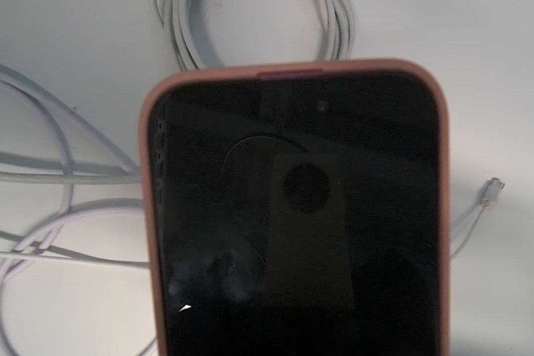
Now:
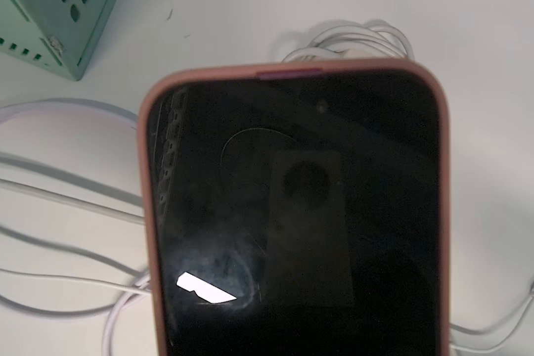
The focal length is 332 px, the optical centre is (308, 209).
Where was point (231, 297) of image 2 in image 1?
moved
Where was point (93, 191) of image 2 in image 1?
out of view
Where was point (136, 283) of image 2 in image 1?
[16, 247]
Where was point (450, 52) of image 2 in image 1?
out of view
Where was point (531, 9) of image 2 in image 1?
out of view
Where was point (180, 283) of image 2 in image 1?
moved
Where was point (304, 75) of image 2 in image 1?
on the gripper
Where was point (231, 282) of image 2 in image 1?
moved
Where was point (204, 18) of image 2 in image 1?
out of view
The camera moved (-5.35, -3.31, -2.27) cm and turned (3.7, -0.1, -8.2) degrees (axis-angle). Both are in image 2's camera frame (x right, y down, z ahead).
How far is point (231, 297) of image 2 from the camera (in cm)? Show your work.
Same point in image 1: it moved, so can't triangulate
Depth: about 7.7 cm
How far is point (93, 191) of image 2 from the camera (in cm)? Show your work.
Same point in image 1: out of view, so can't triangulate
Depth: about 20.2 cm
